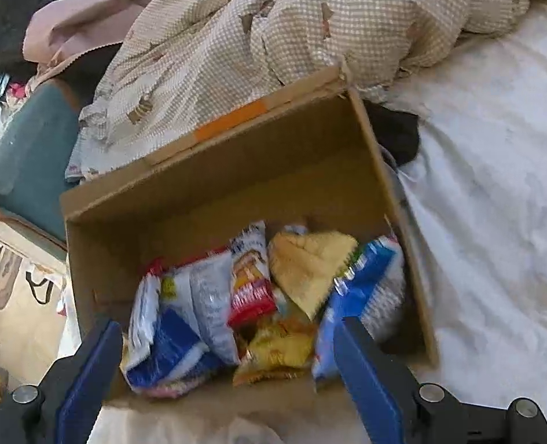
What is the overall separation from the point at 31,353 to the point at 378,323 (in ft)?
5.57

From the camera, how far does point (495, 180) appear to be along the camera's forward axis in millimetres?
276

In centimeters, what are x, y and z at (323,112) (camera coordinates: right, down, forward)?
(3.6, -7.5, 23.7)

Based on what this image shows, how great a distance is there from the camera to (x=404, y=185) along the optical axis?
0.34 metres

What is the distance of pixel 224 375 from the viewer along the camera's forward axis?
305 mm

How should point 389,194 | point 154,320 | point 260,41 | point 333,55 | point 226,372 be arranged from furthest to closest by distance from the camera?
point 260,41, point 333,55, point 226,372, point 154,320, point 389,194

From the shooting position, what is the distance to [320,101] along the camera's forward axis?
0.731ft

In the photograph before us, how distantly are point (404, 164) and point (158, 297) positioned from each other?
27.2 centimetres

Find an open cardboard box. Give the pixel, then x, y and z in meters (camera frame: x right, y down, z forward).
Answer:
(217, 187), at (-0.051, -0.032, 0.322)

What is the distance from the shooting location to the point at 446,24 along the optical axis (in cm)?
32.2

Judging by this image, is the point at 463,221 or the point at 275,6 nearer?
the point at 463,221

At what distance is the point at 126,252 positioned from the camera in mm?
363

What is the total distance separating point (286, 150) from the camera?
0.930 ft

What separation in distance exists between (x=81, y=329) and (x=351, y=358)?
0.27m

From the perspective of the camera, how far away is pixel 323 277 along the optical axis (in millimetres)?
235

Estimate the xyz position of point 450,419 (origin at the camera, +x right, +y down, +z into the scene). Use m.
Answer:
(0.042, 0.044, 0.066)

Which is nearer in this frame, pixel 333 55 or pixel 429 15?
pixel 429 15

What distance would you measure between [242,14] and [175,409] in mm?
523
